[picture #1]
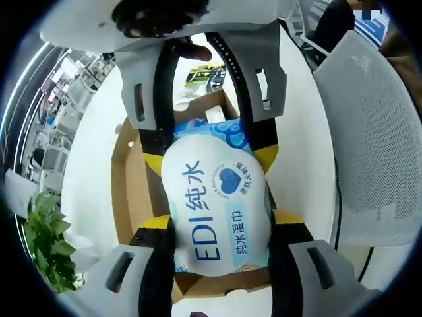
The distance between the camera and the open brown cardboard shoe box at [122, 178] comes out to 27.6 centimetres.
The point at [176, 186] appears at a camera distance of 9.4 centimetres.
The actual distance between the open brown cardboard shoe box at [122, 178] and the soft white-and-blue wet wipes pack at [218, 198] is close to 29.7 centimetres.
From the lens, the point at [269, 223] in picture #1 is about 8.2 centimetres away.
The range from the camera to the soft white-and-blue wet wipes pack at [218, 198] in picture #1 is 8.7 centimetres.
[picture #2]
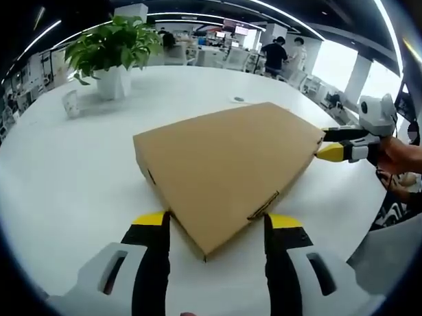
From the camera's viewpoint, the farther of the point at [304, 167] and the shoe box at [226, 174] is the point at [304, 167].
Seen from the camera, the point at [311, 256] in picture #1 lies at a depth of 4.5 centimetres.
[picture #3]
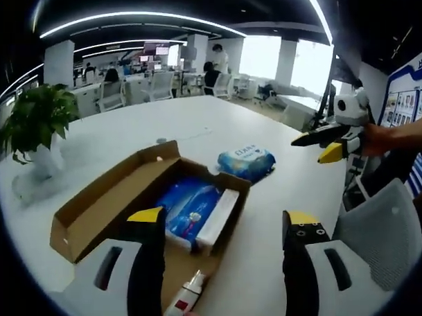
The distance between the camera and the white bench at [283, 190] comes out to 35.9 centimetres.
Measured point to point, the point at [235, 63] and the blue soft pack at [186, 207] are 646.0 centimetres apart.
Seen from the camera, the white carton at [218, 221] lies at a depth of 21.4 centimetres.
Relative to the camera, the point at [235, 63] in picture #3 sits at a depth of 518.2 centimetres.
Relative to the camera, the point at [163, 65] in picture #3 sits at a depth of 302.7 centimetres.
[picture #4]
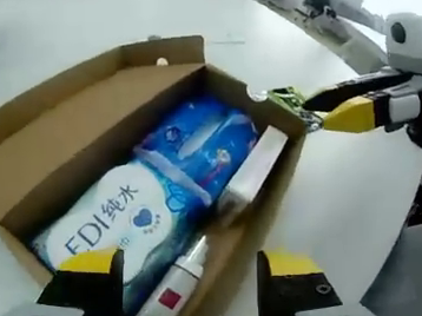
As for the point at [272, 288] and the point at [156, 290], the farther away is the point at [156, 290].
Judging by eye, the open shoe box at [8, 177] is 15.8 centimetres from the camera.
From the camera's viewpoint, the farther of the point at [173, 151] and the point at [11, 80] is the point at [11, 80].
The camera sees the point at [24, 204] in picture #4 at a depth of 13.8 centimetres.
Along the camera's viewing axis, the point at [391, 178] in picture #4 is 43.1 centimetres out.
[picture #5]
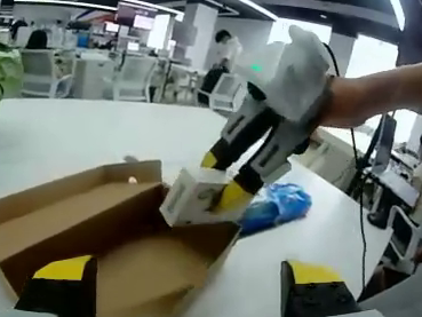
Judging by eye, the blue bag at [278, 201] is 52.5 centimetres from the camera.
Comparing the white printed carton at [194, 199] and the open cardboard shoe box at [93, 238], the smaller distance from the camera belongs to the white printed carton.
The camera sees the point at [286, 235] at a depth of 50.4 centimetres.
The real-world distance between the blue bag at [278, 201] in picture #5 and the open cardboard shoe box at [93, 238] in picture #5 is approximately 39.1 centimetres.
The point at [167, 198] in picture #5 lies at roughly 25.1 centimetres from the camera.
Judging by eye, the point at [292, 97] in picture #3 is 215.7 centimetres from the camera.
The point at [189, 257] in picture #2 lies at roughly 15.2 centimetres from the camera.
